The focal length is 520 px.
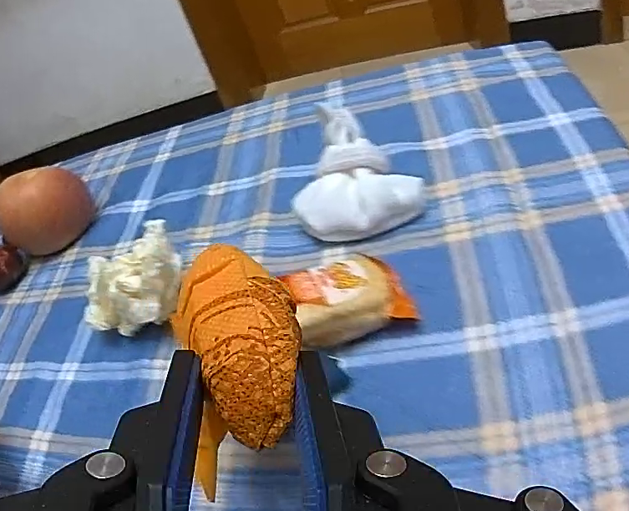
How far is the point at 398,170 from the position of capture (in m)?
0.308

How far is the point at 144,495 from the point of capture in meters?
0.070

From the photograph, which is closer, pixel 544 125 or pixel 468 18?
pixel 544 125

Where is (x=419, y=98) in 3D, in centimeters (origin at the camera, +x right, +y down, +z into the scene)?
(7.9, -11.4, 36.3)

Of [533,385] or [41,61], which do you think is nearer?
[533,385]

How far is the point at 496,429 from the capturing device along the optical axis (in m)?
0.180

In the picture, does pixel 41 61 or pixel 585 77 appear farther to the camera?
pixel 41 61

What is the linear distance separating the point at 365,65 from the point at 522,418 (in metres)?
1.718

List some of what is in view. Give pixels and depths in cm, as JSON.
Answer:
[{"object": "orange paper wad", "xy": [242, 339], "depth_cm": 12.0}]

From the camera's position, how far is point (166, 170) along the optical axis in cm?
39.7

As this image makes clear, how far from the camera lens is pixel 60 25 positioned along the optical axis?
1.441 metres

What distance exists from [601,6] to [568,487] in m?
1.721

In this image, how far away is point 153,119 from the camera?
1.698 m

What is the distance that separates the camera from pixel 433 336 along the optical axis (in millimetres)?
219

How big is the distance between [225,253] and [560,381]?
0.456 ft

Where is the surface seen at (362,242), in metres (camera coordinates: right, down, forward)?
(0.025, -0.007, 0.274)

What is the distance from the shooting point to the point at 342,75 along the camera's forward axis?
1724mm
